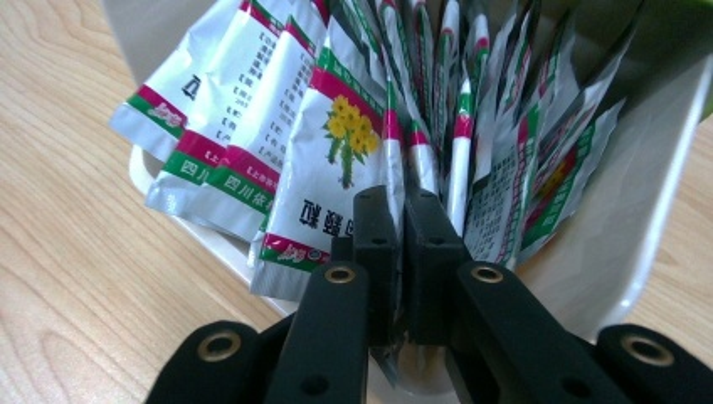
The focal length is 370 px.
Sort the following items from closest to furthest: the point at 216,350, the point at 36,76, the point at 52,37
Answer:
the point at 216,350 → the point at 36,76 → the point at 52,37

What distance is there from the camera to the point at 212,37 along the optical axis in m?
0.11

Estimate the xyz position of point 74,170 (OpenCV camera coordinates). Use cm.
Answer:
(-14.3, -1.6, 18.5)

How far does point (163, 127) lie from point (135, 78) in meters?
0.02

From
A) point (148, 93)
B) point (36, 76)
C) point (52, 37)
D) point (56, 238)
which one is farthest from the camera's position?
point (52, 37)

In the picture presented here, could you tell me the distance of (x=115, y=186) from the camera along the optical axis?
18.3 centimetres

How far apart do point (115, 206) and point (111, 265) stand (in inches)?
1.25

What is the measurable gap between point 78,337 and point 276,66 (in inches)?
5.18

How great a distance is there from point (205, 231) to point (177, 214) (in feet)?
0.05

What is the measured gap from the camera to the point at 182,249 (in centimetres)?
16.9

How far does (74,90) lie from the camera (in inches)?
8.43

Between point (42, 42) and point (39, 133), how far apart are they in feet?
0.27

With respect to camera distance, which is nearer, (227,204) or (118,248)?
(227,204)

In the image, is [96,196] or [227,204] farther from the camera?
[96,196]

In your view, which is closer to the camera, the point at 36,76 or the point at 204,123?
the point at 204,123

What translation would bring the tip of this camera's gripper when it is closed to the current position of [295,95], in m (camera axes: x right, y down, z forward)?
(-0.028, -0.040, 0.003)

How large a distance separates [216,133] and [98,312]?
10.2 centimetres

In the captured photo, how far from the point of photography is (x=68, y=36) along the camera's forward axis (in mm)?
240

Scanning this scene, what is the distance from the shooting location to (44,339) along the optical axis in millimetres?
142

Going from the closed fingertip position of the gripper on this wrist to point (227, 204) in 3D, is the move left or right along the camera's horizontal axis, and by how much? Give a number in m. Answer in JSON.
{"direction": "left", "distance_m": 0.047}

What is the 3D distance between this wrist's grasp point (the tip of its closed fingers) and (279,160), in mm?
38

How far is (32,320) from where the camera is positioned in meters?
0.14

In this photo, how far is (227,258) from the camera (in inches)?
4.66

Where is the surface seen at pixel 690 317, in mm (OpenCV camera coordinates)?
(168, 58, 183)

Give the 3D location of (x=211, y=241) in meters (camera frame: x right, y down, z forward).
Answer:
(-0.047, 0.013, 0.119)

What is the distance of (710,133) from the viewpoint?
26.9 centimetres

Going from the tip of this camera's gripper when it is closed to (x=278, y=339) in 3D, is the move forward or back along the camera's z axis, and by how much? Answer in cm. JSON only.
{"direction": "back", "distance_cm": 4.7}
